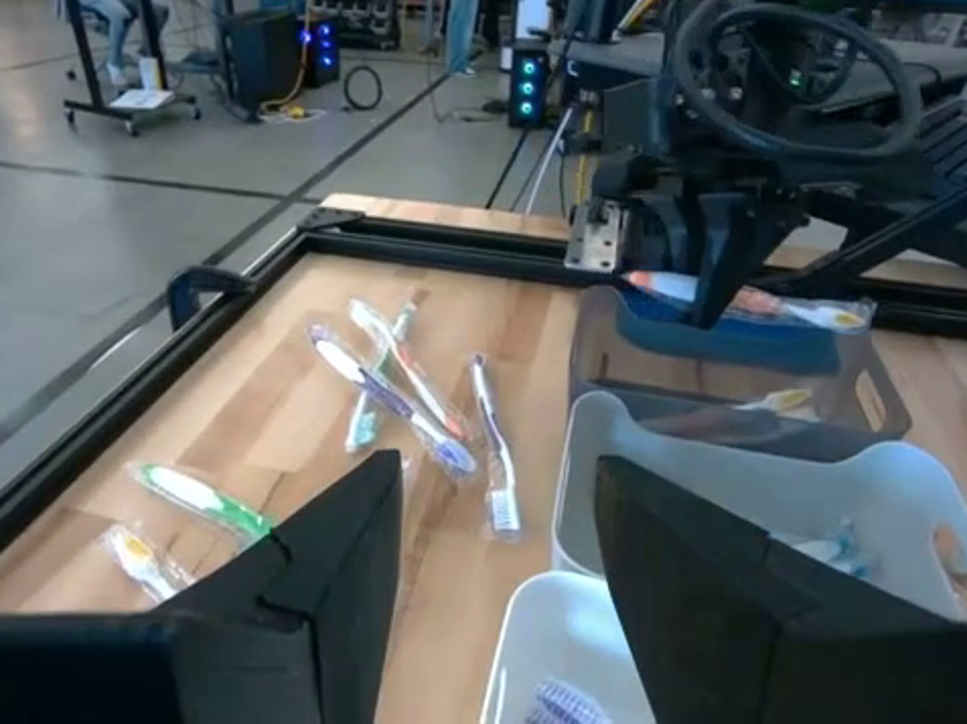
Is the gripper going to be short of the toothbrush at column 449, row 451 even after moving 400 millimeters in the direction it points? Write 1 for yes and 0 for no.
0
